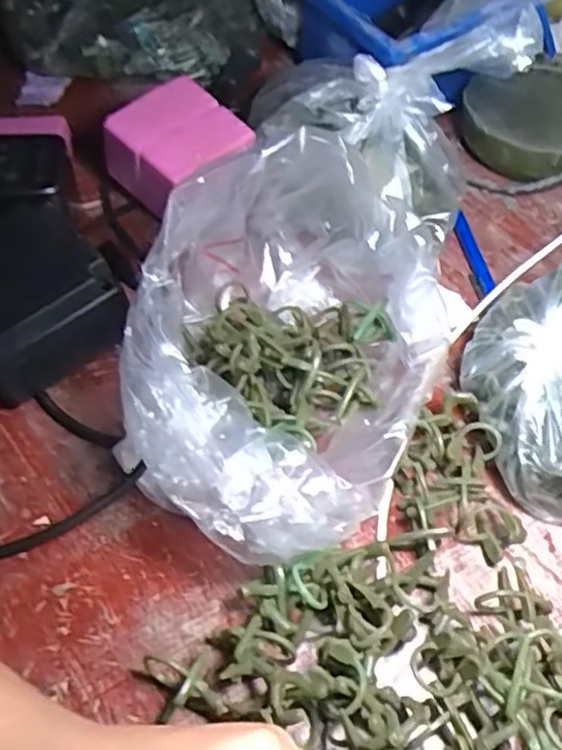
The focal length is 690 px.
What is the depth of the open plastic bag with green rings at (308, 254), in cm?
35.4
